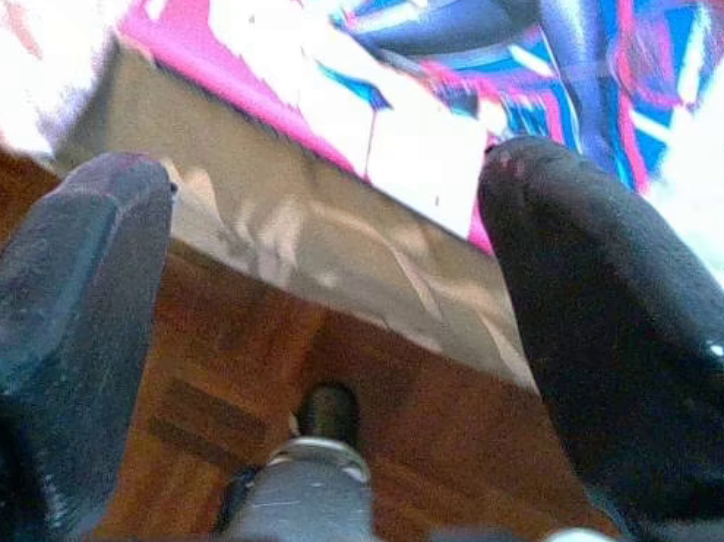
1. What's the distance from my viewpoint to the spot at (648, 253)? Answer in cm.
About 6.5 centimeters.
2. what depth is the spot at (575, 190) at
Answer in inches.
Maybe 2.9 inches.
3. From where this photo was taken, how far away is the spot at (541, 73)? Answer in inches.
Looks like 8.6 inches.
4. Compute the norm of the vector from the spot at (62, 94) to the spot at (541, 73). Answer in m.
roughly 0.186 meters
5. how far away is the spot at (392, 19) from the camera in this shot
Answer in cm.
It's 21.7 centimeters away.
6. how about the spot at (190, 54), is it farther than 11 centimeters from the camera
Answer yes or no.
yes
